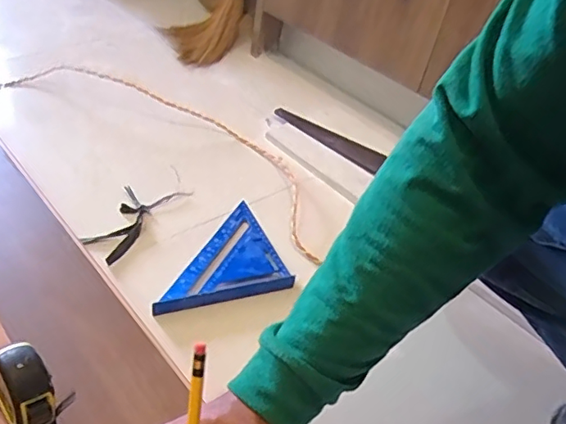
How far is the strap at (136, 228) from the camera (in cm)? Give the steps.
Opposite edges: (108, 265), (188, 192)
Real size ≈ 14.9 cm
Size in the image = sqrt((188 - 108)^2 + (265 - 192)^2) = 108 px
Focal length ≈ 560 px
Distance = focal length * real size / size in the image = 560 * 14.9 / 108 = 77.3 cm
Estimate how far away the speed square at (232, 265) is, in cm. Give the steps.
Opposite edges: (247, 203), (152, 314)
Real size ≈ 19.0 cm
Size in the image = sqrt((247 - 152)^2 + (314 - 203)^2) = 146 px
Distance = focal length * real size / size in the image = 560 * 19.0 / 146 = 72.9 cm
